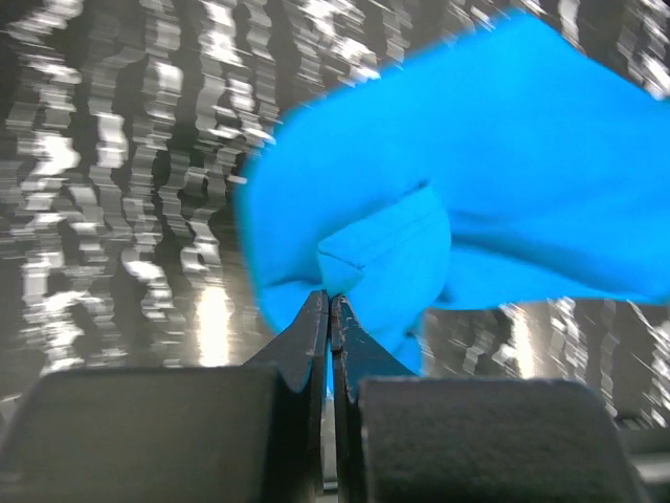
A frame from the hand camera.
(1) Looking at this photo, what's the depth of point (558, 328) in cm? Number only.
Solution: 39.9
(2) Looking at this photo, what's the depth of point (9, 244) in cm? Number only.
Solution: 37.6
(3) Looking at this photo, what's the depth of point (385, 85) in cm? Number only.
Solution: 40.0
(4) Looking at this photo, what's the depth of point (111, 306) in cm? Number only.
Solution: 37.8
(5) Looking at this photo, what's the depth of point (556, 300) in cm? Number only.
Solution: 40.0
